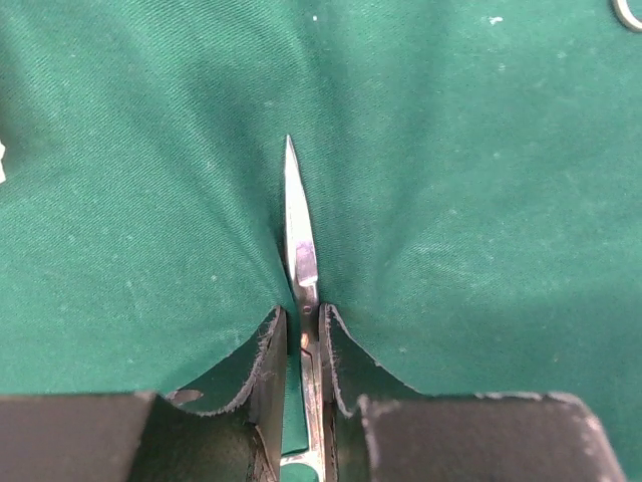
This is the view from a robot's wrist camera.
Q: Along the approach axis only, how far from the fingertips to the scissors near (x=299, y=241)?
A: 0.007 m
